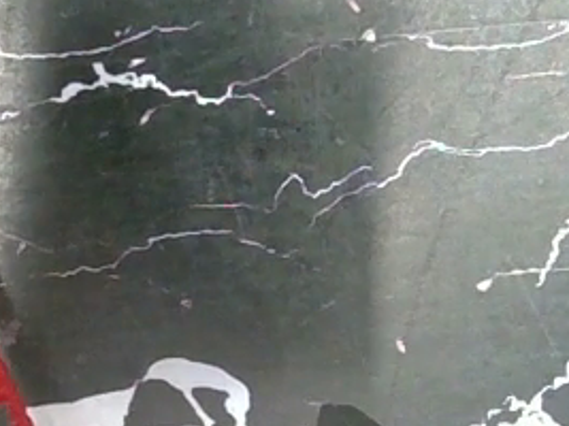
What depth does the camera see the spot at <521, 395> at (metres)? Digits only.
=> 0.172
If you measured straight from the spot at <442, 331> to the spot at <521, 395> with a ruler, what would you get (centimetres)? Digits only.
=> 2.1
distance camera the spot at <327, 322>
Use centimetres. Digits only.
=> 16.3
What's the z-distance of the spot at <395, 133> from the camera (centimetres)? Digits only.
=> 15.2
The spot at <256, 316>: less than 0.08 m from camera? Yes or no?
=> no
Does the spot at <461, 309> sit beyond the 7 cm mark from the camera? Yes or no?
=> yes
